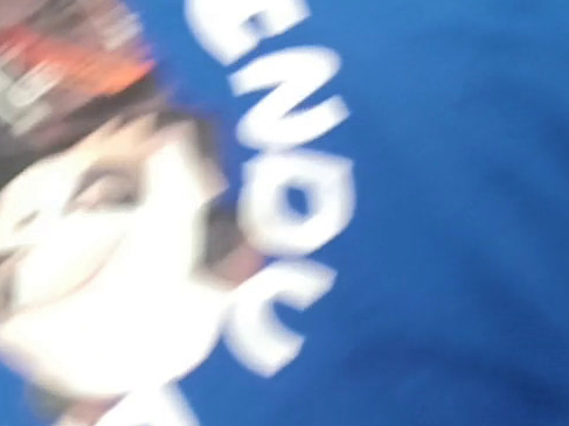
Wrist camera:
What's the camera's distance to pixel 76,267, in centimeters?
I'd estimate 16.1 cm.
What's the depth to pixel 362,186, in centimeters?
About 17.3 cm.
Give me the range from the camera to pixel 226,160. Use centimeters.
Depth: 17.2 cm.
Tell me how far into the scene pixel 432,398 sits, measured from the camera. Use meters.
Its depth is about 0.158 m.
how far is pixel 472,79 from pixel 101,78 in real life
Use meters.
roughly 0.117 m
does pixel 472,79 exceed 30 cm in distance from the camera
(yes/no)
No
